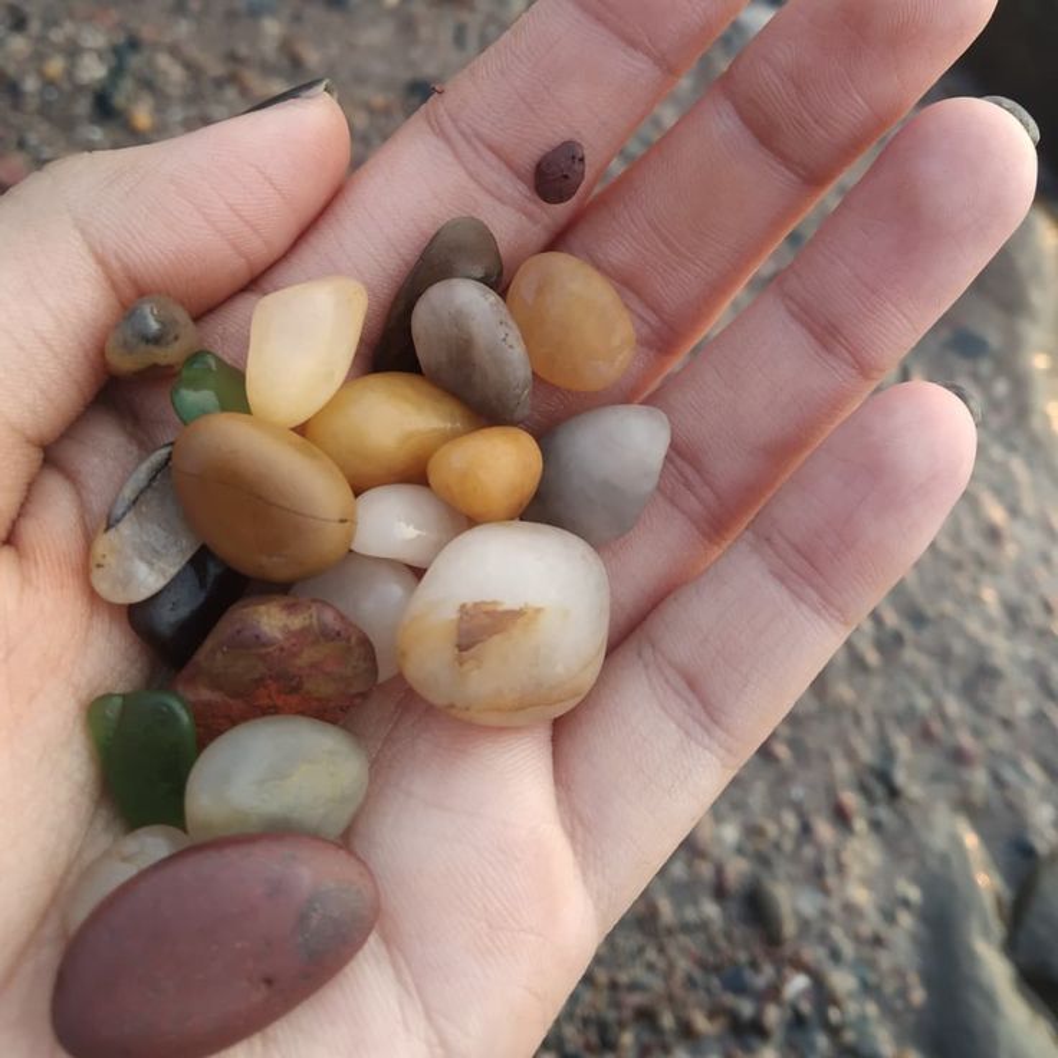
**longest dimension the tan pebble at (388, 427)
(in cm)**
~1.8 cm

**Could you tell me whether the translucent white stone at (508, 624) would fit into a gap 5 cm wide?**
yes

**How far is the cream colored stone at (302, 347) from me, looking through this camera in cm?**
~20.3 cm

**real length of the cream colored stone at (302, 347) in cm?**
~1.7 cm

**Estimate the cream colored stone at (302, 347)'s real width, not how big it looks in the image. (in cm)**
~1.2 cm

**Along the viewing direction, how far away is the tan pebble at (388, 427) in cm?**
~20.2 cm

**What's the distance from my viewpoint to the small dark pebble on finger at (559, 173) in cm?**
~21.9 cm

